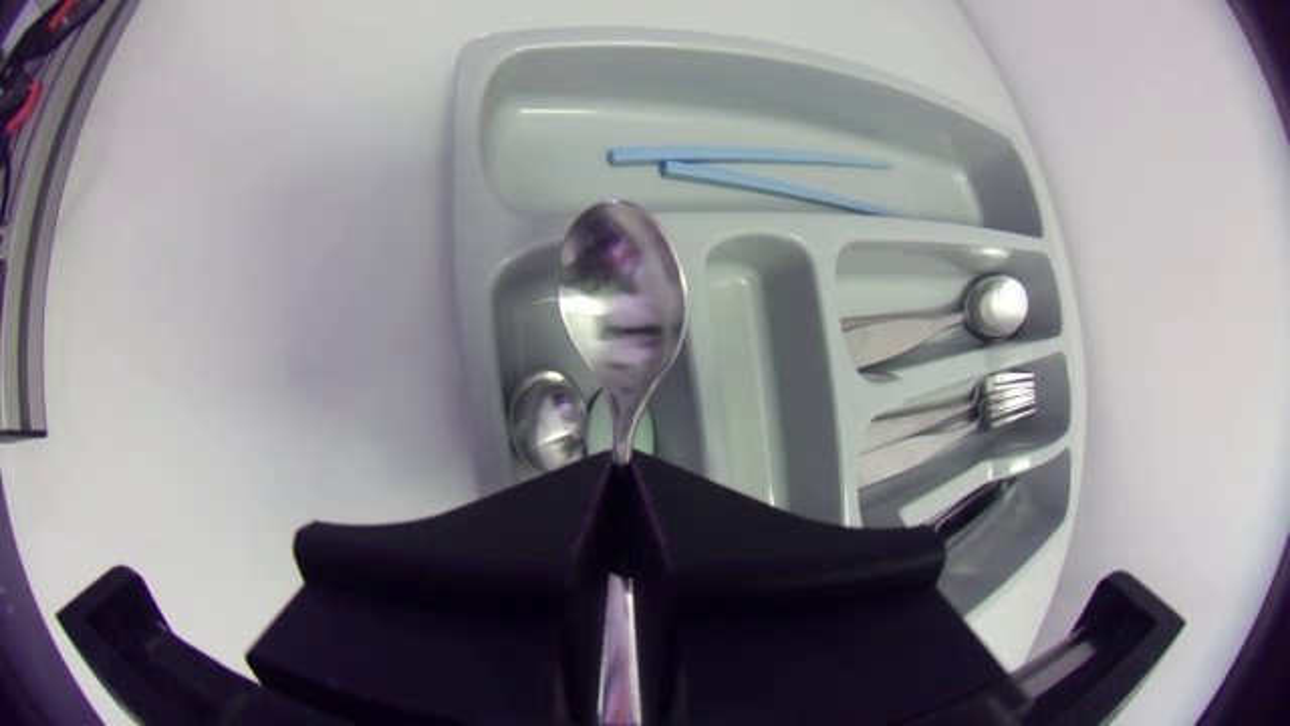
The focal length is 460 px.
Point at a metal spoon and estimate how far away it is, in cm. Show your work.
Position in the image: (619, 271)
Edges: (577, 346), (685, 307)
Size in the image = sqrt((685 - 577)^2 + (346 - 307)^2) = 115 px
Actual size ≈ 2.7 cm
Depth = focal length * actual size / size in the image = 460 * 2.7 / 115 = 10.8 cm
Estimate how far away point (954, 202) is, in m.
0.252
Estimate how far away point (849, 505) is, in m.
0.141
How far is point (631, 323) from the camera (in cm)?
10.3
